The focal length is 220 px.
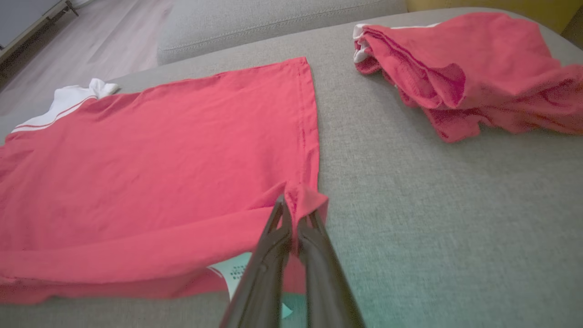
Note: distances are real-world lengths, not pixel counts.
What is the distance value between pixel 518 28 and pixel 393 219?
0.217m

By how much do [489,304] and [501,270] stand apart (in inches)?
0.87

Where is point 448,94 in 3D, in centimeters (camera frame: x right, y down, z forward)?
(10.1, -5.7, 14.2)

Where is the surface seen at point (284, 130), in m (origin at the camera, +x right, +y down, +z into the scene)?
(-0.006, -0.045, 0.197)

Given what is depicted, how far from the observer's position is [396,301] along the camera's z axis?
0.422ft

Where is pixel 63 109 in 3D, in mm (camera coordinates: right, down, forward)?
(-331, -106, 310)

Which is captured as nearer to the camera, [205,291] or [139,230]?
[205,291]

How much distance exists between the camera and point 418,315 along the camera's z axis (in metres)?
0.124

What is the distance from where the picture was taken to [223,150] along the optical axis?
0.645ft

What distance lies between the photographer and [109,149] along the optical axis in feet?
0.749

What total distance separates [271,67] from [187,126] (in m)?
0.111

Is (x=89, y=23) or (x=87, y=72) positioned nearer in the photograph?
(x=87, y=72)

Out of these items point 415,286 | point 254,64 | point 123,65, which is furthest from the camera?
point 123,65

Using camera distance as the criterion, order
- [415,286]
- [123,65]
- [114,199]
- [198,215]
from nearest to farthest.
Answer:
[415,286] → [198,215] → [114,199] → [123,65]

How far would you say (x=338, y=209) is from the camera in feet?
0.519

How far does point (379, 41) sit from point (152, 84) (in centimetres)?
28.0

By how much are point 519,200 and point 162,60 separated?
23.78 inches

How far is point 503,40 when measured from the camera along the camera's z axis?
0.191m

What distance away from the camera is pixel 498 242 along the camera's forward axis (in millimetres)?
134

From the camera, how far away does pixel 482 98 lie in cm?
13.2

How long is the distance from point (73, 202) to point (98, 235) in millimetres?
57

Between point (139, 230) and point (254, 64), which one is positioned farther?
point (254, 64)

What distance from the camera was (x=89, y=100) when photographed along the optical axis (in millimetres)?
268
